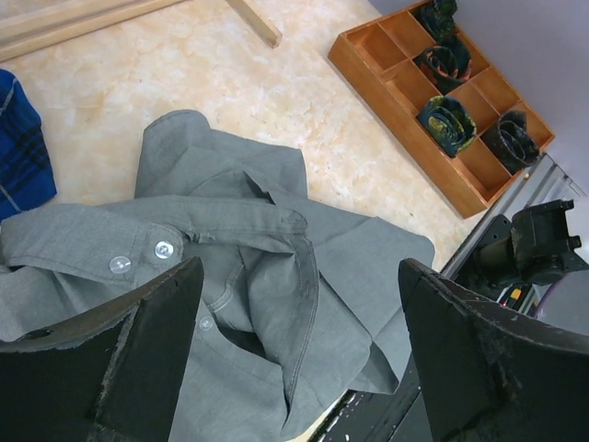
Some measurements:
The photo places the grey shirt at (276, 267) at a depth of 36 centimetres.
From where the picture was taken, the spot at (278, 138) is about 50 centimetres away.
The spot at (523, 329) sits 8 centimetres from the camera.
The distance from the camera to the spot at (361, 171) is 53 centimetres.
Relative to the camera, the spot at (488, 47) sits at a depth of 65 centimetres.
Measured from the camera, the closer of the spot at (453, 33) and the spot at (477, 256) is the spot at (477, 256).
